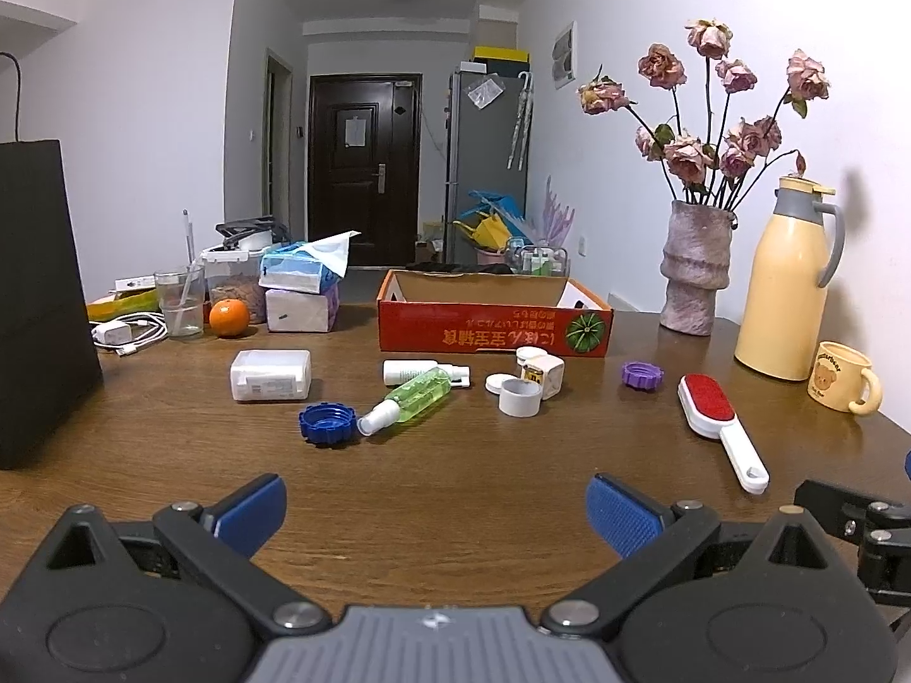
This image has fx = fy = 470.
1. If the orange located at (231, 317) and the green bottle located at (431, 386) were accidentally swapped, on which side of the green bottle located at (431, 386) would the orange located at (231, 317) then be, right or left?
right
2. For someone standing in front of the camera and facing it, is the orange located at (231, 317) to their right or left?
right
